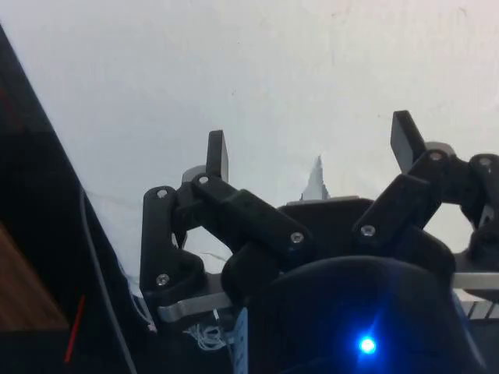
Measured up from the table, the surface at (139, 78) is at 0.00 m.
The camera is 0.53 m above the table.
